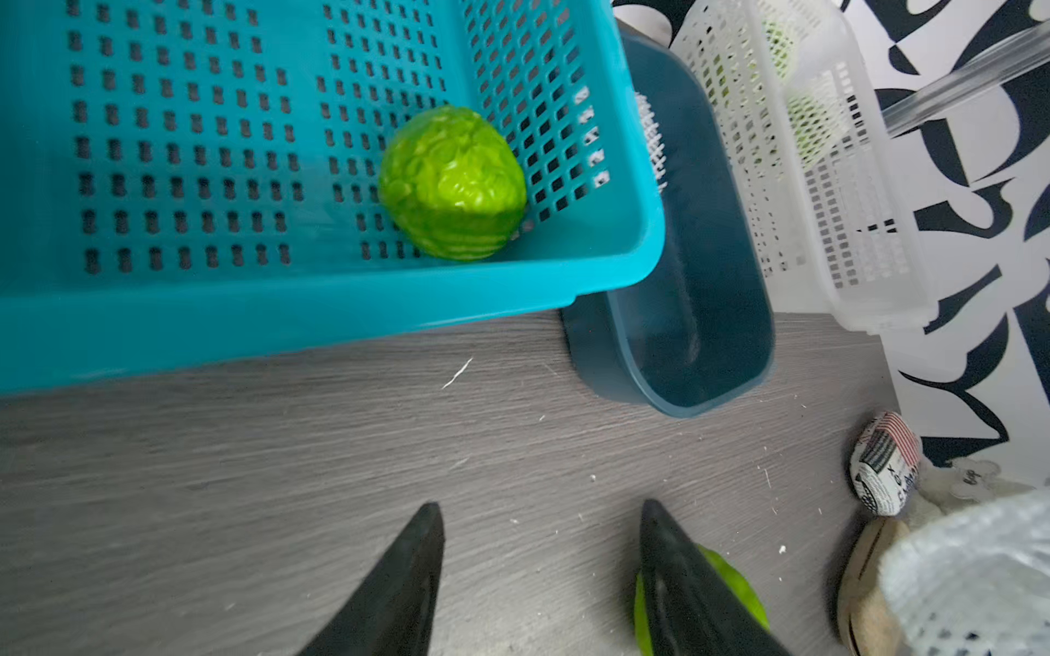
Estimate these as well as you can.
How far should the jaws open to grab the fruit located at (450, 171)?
~64 millimeters.

